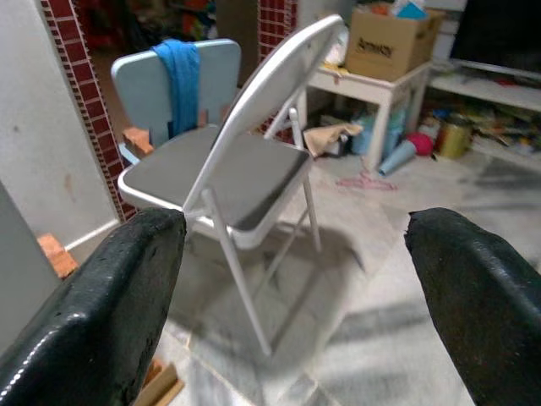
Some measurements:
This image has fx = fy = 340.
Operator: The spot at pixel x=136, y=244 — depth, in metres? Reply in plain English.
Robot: Relative to the camera, the spot at pixel x=136, y=244 sits at a depth of 0.070 m.
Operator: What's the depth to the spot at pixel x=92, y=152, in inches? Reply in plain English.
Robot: From where the picture was taken, the spot at pixel x=92, y=152 is about 38.3 in away.
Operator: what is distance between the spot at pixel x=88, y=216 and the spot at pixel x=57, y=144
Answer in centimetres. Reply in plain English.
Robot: A straight line from the spot at pixel x=88, y=216 to the spot at pixel x=57, y=144 would be 24.5 cm long.
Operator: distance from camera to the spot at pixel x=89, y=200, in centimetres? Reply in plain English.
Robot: Measured from the camera, the spot at pixel x=89, y=200 is 102.6 cm away.
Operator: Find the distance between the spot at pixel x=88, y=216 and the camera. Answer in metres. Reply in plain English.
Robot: Measured from the camera, the spot at pixel x=88, y=216 is 1.045 m away.
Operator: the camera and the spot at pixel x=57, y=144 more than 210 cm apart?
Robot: No
